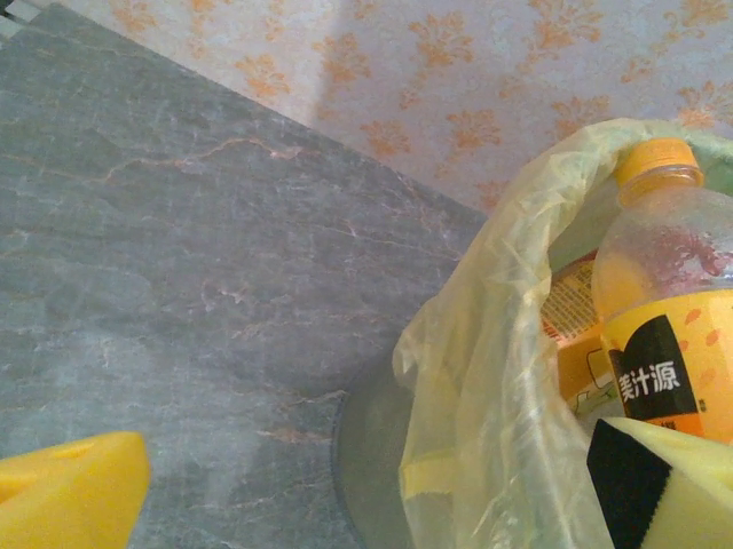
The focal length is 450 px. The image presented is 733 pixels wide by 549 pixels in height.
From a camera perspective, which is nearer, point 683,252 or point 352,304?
point 683,252

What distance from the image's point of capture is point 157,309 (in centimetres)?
37.0

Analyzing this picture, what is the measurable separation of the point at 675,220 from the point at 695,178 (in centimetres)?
3.2

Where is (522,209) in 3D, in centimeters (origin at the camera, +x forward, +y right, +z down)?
(15.5, 5.6, -2.3)

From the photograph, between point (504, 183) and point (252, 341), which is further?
point (504, 183)

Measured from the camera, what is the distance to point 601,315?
0.580ft

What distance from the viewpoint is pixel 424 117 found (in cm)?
44.7

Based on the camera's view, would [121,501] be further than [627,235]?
No

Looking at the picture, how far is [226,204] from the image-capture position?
429mm

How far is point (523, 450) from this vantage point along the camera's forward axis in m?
0.12

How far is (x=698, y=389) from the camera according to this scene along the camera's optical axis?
5.30 inches

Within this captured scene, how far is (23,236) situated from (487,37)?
40.7cm

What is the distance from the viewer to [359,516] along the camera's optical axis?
33.4cm

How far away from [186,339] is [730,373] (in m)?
0.35

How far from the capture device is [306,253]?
0.44m

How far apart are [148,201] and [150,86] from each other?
136mm

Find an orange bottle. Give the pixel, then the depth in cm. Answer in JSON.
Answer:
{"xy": [670, 309], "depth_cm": 14.6}

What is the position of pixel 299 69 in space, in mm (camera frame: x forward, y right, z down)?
(441, -60, -203)
